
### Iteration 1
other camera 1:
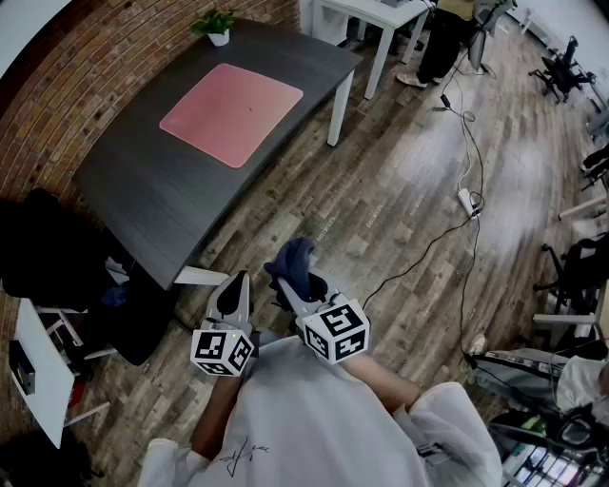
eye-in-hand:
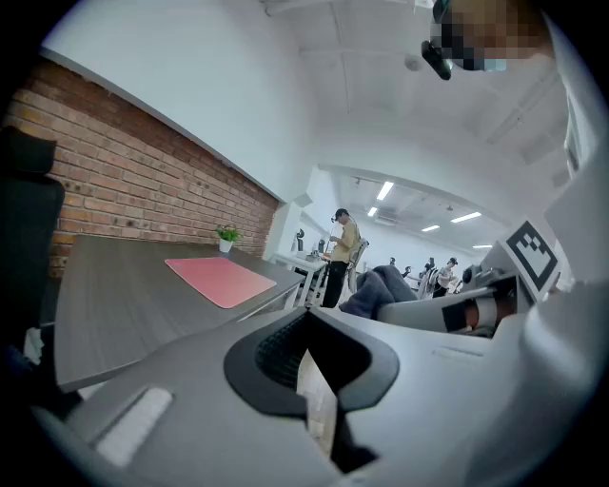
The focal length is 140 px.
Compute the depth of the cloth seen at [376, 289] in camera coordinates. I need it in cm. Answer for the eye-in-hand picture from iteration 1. 12 centimeters, roughly.

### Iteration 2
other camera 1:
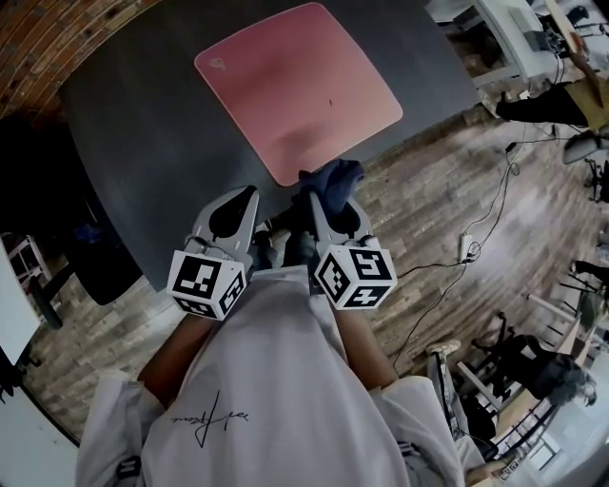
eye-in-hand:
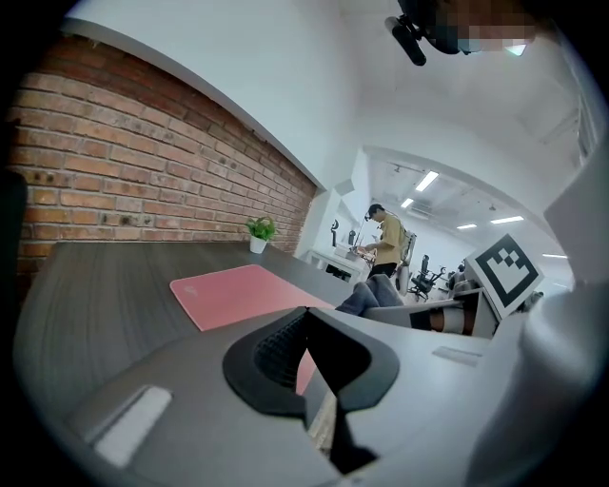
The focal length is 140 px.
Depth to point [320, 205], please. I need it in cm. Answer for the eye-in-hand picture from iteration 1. Looks like 327 centimeters.

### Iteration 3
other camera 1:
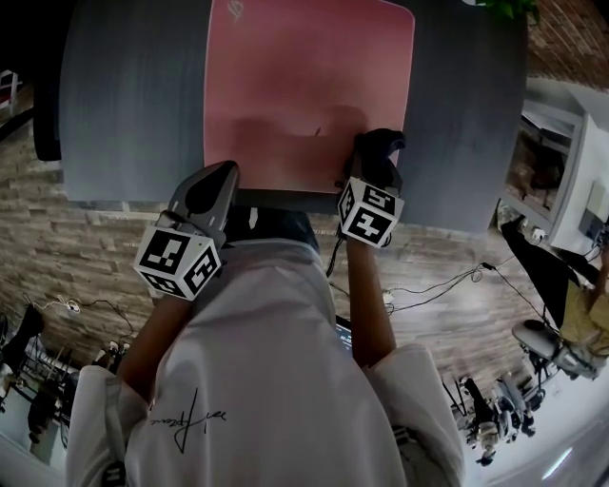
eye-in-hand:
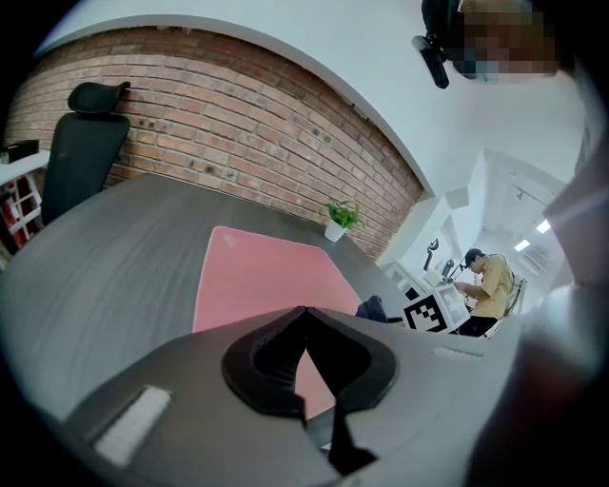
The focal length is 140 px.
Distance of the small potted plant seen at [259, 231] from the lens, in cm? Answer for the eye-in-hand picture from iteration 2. The depth is 81 centimeters.
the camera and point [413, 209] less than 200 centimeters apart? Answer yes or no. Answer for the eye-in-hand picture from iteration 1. No
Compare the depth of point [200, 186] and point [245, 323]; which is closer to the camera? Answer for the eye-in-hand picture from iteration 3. Point [245, 323], by the look of it.
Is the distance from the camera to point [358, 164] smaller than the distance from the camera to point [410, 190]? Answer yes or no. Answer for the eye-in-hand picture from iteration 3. Yes
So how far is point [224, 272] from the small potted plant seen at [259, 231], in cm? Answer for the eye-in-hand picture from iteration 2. Looks like 35 centimeters.
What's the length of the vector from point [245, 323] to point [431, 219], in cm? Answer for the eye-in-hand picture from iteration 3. Around 154 centimeters, point to point.
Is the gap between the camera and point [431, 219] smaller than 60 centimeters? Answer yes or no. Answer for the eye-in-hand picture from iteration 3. No
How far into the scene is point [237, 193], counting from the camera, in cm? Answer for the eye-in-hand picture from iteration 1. Maybe 123 centimeters.
